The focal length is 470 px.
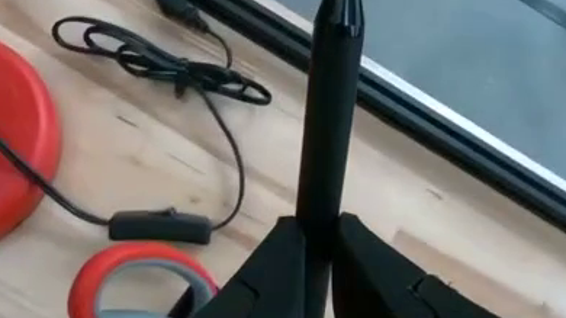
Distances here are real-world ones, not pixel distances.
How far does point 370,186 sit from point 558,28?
5.577ft

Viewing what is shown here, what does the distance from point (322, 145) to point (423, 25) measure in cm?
159.4

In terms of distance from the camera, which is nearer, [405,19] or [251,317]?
[251,317]

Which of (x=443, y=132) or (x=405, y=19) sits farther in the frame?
(x=405, y=19)

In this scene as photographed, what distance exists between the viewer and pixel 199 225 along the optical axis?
28.8 cm

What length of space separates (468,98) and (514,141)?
196 mm

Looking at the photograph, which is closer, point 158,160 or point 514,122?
point 158,160

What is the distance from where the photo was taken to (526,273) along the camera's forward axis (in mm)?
353

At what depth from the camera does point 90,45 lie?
1.056 feet

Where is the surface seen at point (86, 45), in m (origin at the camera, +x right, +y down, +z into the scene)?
(-0.140, -0.080, 0.330)

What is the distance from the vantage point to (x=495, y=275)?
1.138 ft

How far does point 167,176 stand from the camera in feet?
1.03

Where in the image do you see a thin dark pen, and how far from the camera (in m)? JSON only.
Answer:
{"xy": [328, 98], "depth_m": 0.097}

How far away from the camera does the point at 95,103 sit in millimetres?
321

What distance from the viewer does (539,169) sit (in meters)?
0.37

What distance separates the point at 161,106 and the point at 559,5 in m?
1.86

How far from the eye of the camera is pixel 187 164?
321mm

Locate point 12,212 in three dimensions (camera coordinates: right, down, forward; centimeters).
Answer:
(-15.9, 3.2, 27.1)
